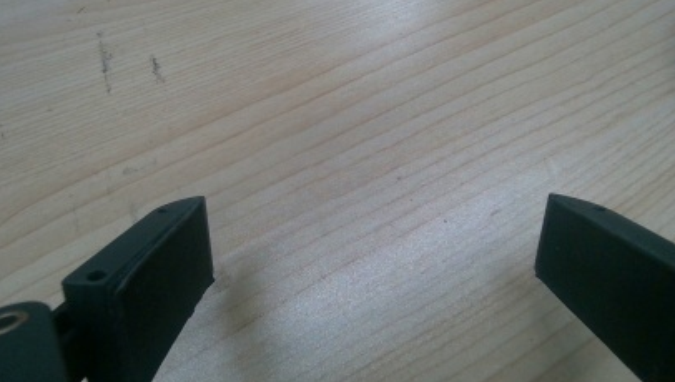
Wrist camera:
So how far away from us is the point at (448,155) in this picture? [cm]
12.5 centimetres, roughly.

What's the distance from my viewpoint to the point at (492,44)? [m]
It's about 0.148 metres away.

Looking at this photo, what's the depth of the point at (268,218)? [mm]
117 millimetres from the camera.

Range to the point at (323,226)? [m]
Maybe 0.115 metres.

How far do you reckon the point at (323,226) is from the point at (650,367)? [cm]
Estimated: 8.1 centimetres.

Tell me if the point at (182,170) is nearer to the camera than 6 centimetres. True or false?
False.

